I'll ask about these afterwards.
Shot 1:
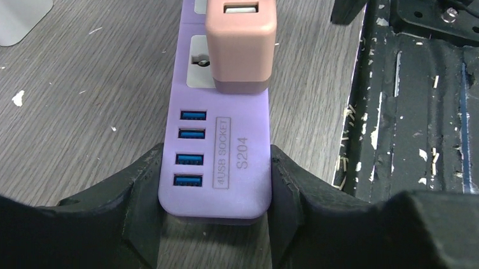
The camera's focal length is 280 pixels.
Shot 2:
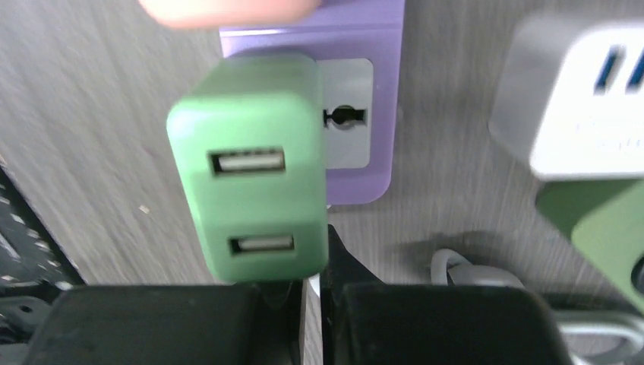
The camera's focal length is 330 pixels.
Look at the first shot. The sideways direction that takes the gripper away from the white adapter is right.
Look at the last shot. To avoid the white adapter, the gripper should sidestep left.
